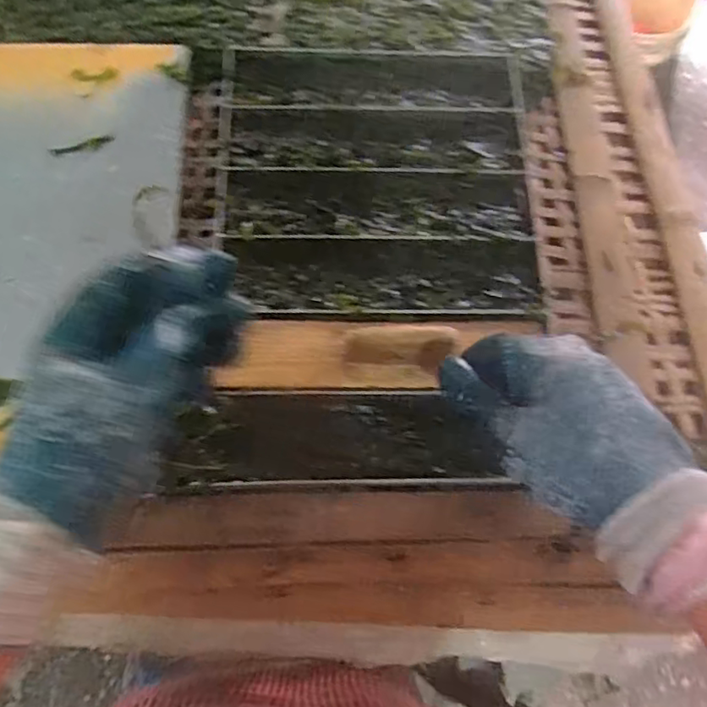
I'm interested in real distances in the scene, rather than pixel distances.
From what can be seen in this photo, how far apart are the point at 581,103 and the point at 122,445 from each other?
50.4 cm

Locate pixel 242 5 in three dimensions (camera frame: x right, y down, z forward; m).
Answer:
(-0.102, -0.319, 0.553)

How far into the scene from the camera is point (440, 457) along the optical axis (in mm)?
406

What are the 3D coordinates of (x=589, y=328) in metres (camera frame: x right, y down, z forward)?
(0.179, -0.019, 0.457)

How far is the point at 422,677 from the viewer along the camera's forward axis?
3.017 ft

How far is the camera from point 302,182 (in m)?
0.468

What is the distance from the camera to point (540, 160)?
1.732 feet

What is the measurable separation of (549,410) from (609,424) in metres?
0.028

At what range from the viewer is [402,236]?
0.455 meters

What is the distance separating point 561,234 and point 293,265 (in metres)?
0.230

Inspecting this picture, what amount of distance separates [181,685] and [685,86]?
203.5 centimetres

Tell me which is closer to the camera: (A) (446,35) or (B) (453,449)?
(B) (453,449)

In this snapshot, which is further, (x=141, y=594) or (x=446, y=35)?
(x=446, y=35)

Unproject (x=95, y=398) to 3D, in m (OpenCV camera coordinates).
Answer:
(-0.102, 0.018, 0.240)

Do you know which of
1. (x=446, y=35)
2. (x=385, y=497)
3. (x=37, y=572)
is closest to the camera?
(x=37, y=572)

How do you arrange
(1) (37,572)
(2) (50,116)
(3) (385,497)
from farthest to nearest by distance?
(2) (50,116) → (3) (385,497) → (1) (37,572)

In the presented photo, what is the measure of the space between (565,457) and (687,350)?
0.274 m

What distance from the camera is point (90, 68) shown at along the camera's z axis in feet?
1.663

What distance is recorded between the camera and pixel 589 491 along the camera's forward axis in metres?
0.279

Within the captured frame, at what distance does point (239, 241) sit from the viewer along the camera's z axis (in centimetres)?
43.4

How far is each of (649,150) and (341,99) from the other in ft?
0.996

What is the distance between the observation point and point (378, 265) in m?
0.448

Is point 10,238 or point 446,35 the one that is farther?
point 446,35
